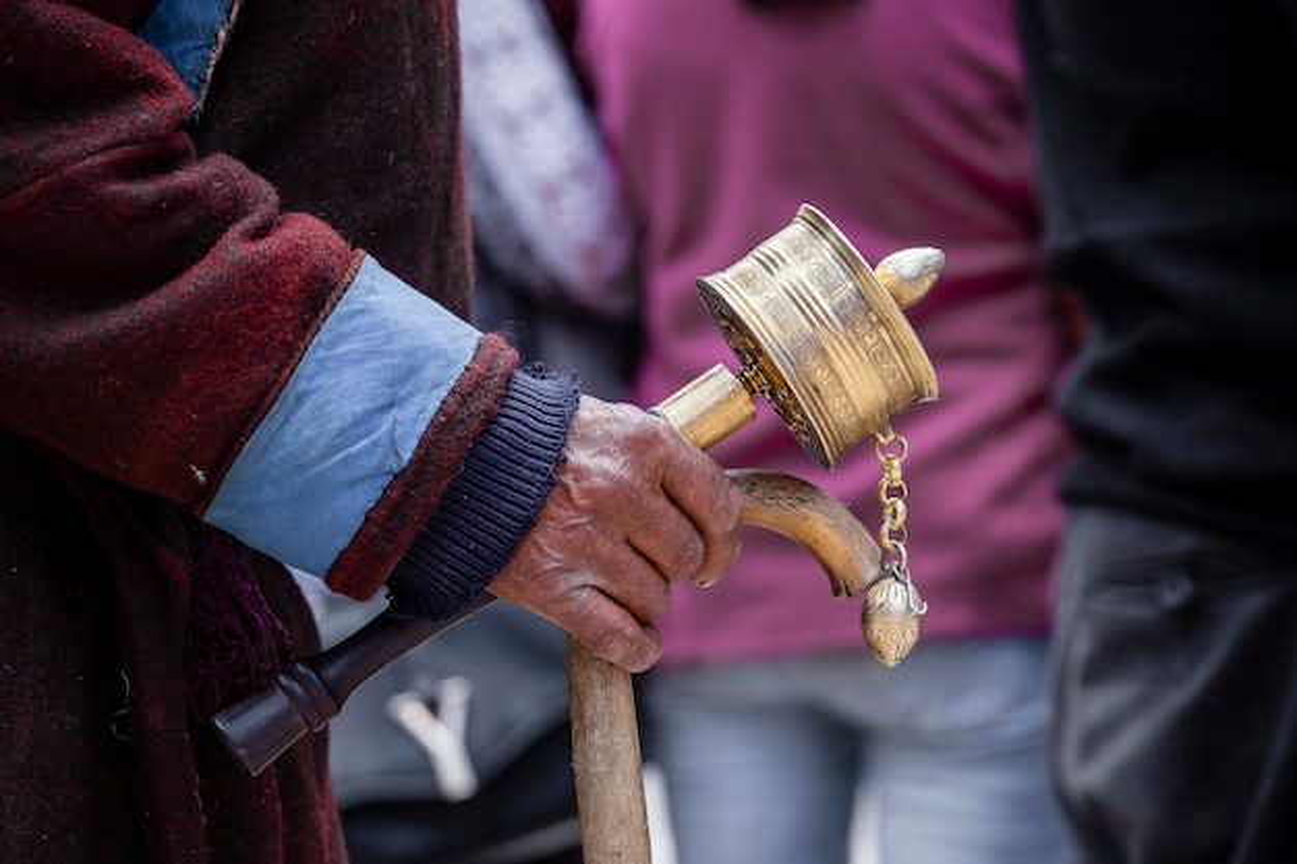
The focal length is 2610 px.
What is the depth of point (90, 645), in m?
0.987
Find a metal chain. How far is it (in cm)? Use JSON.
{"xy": [896, 510], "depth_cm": 104.2}
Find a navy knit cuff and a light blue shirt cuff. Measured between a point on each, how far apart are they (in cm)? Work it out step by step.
Navy knit cuff: at (487, 500), depth ≈ 95.4 cm
Light blue shirt cuff: at (342, 421), depth ≈ 94.3 cm
Gap in the image plane ≈ 5.9 cm
Depth gap = 95.4 - 94.3 = 1.1 cm
Straight-line distance = √(gap in the image plane² + depth gap²) = √(5.9² + 1.1²) = 6.0 cm
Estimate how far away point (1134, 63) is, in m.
1.356
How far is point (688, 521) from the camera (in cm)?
100.2
